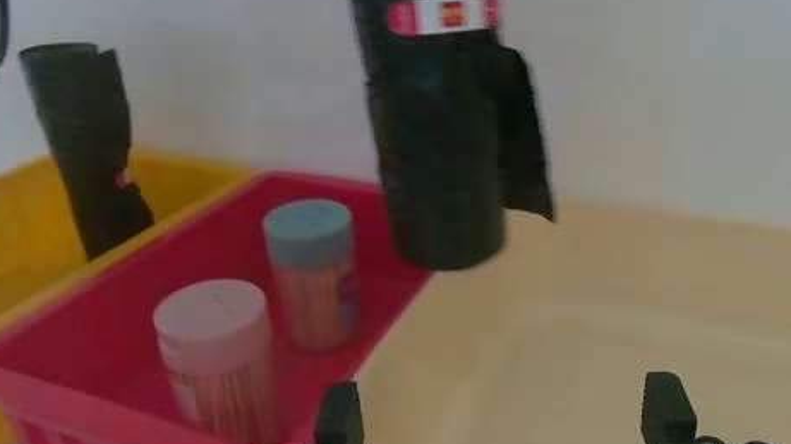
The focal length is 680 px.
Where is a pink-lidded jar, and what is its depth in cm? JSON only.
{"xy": [213, 326], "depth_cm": 29.8}
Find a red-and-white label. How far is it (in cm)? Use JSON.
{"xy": [448, 14], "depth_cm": 20.2}
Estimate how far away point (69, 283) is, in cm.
35.2
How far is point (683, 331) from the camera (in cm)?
42.7
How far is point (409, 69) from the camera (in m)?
0.209
